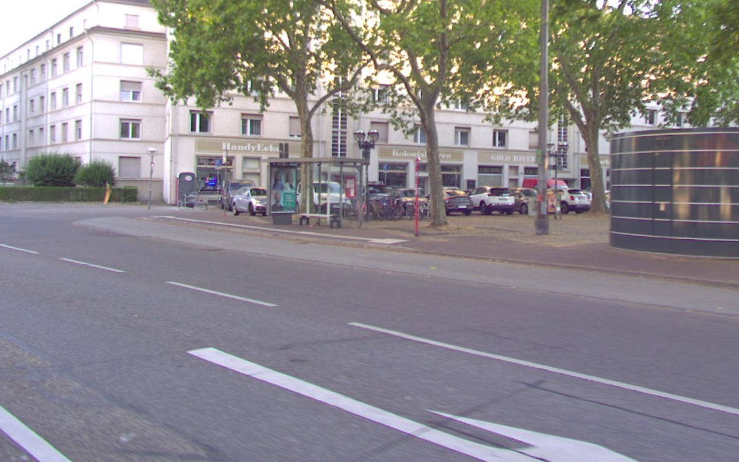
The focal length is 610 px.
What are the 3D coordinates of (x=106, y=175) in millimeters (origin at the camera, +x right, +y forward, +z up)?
(-18581, 44448, 3938)

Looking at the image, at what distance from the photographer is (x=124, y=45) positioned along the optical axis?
49.7 meters

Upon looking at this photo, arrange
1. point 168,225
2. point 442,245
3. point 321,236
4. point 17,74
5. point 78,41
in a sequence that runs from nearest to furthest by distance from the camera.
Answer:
point 442,245, point 321,236, point 168,225, point 78,41, point 17,74

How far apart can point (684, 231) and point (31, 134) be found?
66467 mm

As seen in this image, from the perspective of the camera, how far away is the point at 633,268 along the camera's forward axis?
1219 cm

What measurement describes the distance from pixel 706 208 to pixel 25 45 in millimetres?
70539

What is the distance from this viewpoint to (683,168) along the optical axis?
492 inches

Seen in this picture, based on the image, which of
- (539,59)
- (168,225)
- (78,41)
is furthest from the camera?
(78,41)

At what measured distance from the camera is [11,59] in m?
71.2

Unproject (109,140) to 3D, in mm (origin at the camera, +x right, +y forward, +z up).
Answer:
(-20660, 49881, 7091)

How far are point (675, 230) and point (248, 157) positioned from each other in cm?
3600

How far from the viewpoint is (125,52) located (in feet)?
165

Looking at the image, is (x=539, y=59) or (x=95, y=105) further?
(x=95, y=105)

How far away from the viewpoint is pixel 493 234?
2021 cm

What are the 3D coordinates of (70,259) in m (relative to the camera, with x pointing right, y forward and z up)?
(-6.26, 13.42, -0.55)

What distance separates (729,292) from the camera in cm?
965

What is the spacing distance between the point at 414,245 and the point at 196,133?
3085 cm

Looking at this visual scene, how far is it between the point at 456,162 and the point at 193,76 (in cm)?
2847

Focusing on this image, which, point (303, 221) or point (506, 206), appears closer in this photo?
point (303, 221)

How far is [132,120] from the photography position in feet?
165

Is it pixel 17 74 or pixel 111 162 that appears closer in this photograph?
pixel 111 162

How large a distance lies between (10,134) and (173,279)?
70.8m

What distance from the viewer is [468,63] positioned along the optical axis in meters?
33.2
